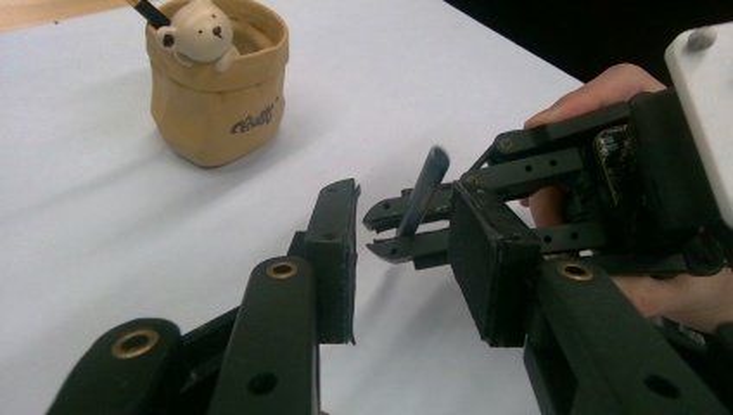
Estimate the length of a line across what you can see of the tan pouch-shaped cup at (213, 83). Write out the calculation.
True size ~ 7.4 cm
Endpoints: (153, 88), (282, 79)
Size in the image = sqrt((282 - 153)**2 + (88 - 79)**2) = 129 px
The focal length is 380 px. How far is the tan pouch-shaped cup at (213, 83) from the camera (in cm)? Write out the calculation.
Depth = focal length * true size / size in the image = 380 * 7.4 / 129 = 21.8 cm
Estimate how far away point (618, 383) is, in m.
0.048
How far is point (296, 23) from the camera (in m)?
0.377
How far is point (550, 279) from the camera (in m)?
0.068
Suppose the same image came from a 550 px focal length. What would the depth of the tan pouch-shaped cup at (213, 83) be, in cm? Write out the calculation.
Depth = focal length * true size / size in the image = 550 * 7.4 / 129 = 31.6 cm
